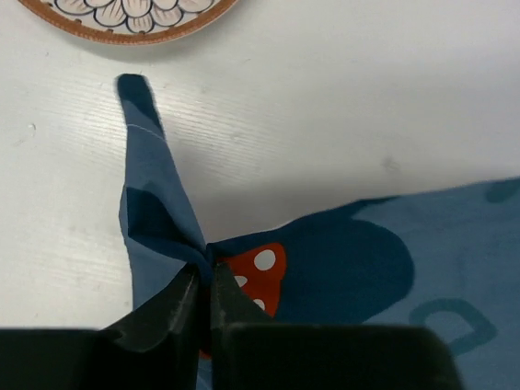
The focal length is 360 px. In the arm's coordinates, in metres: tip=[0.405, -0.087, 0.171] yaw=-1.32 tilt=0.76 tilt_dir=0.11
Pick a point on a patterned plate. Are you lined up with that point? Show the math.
Patterned plate: at (129, 18)
Where the gripper would land if lowered straight down: (190, 224)
Offset right in the picture: about -0.044 m
Offset up in the picture: about 0.149 m
Picture right, in the arm's axes = (cos(yaw), sin(yaw)) = (cos(-1.32), sin(-1.32)) = (0.248, -0.969)
Picture up, in the arm's axes = (-sin(yaw), cos(yaw)) = (0.969, 0.248)
Move = offset right * picture right + offset up * picture up = -0.044 * (0.248, -0.969) + 0.149 * (0.969, 0.248) = (0.133, 0.080) m
New position = tip + move = (0.405, -0.087) + (0.133, 0.080) = (0.538, -0.007) m
Distance to move = sqrt(0.133^2 + 0.080^2) = 0.155 m
Lined up (within 0.02 m)? 0.155 >= 0.02, so no
